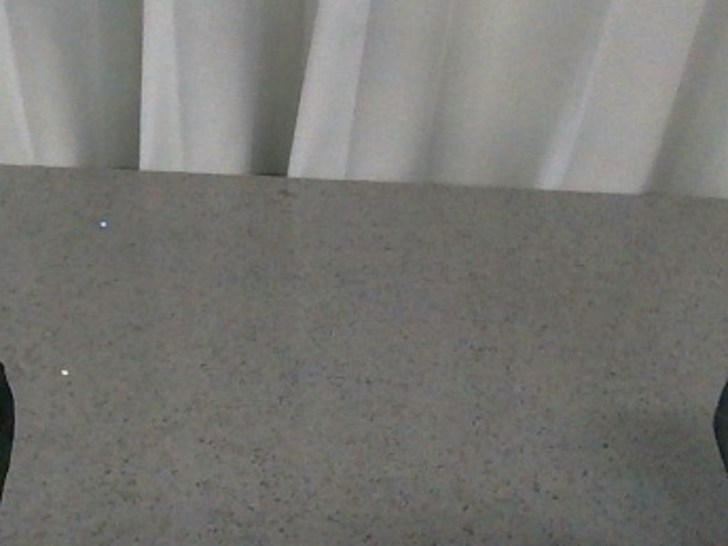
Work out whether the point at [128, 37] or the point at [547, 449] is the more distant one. the point at [128, 37]
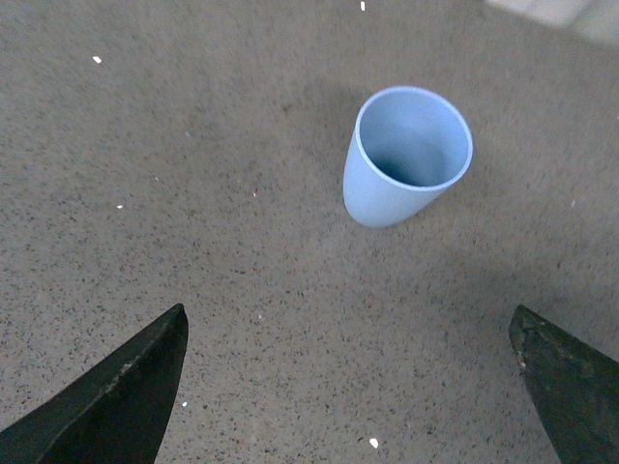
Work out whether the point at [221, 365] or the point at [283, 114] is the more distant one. the point at [283, 114]
